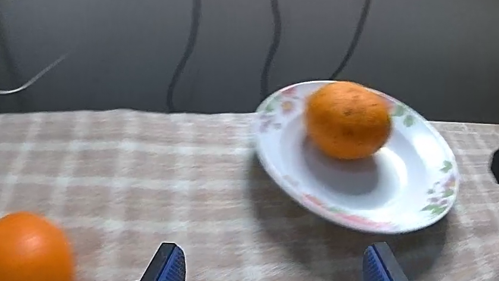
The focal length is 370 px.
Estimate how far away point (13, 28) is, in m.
0.37
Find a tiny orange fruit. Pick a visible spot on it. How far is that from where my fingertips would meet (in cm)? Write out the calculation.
Where the fingertips would meet: pixel (273, 251), depth ≈ 13.1 cm
Tiny orange fruit: pixel (345, 118), depth ≈ 27.5 cm
Ahead = object depth − fingertip depth = 27.5 − 13.1 = 14.4 cm
Right of the fingertips ≈ 5.5 cm
Down from the fingertips ≈ -6.3 cm
Total distance = √(ahead² + right² + down²) = √(14.4² + 5.5² + (-6.3)²) = 16.7 cm
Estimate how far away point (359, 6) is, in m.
0.43
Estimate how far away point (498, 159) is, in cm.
14.3
